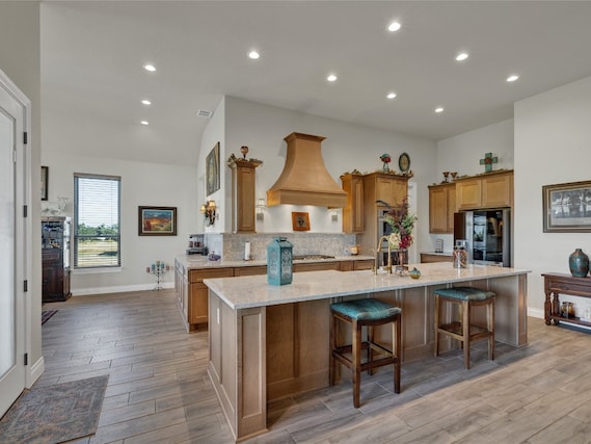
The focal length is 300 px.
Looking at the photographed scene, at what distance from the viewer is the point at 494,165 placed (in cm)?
593

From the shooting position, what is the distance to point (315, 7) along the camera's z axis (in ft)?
9.38

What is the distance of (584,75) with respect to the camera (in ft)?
13.5

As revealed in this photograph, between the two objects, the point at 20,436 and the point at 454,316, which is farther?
the point at 454,316

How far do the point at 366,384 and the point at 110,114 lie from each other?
600 centimetres

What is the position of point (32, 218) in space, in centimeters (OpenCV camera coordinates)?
(-242, -3, 276)

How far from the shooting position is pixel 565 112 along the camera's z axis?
4.37 m

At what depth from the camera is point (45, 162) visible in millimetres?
6167

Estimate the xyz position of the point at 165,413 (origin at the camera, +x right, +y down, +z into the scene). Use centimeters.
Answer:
(-99, 146, 228)

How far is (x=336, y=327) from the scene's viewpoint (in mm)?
2696

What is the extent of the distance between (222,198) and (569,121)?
537 centimetres

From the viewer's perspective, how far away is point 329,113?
18.1 ft

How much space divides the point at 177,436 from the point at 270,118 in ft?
14.9

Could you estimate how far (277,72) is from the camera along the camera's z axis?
4.08 m

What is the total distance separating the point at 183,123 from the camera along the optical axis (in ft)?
19.6

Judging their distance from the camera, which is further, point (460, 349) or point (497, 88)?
point (497, 88)

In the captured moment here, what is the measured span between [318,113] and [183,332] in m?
4.29

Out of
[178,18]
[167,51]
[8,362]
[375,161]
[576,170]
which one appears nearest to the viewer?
[8,362]

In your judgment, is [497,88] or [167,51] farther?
[497,88]

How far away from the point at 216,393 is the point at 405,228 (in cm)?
235

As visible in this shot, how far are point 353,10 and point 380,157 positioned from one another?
3.50 m

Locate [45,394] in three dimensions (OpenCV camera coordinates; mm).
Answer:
(-2104, 1450, 2517)

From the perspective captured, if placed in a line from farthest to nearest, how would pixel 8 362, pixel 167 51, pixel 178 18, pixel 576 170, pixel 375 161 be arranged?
1. pixel 375 161
2. pixel 576 170
3. pixel 167 51
4. pixel 178 18
5. pixel 8 362
